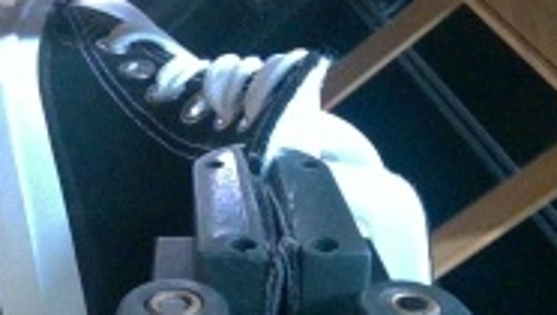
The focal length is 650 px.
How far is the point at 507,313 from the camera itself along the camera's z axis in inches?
45.80

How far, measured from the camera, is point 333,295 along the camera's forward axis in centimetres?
8.2

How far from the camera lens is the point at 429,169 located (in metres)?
1.329

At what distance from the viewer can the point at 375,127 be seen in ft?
4.560

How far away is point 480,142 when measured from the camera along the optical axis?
1302mm

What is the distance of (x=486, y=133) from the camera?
1303 mm

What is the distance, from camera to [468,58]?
1355 millimetres

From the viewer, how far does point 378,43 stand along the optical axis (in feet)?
1.508

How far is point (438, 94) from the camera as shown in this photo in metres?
1.352
